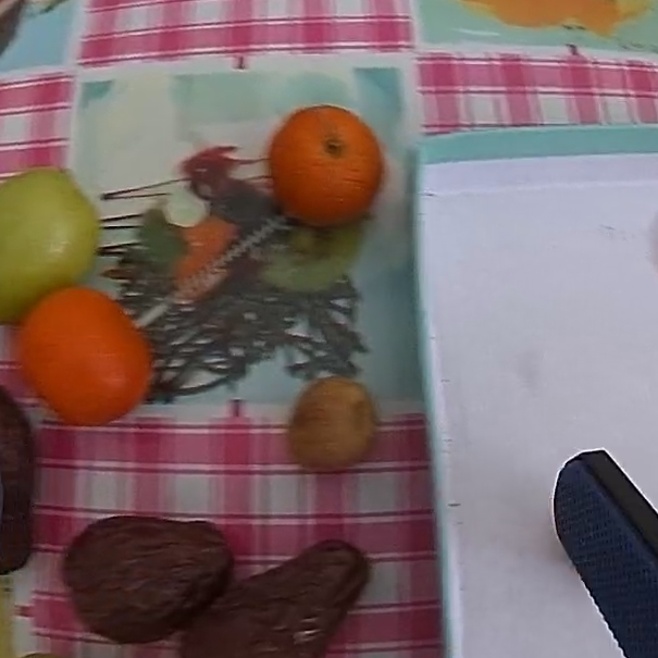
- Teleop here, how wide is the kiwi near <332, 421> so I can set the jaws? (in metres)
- approximately 0.024 metres
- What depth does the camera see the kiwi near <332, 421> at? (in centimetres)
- approximately 17.0 centimetres
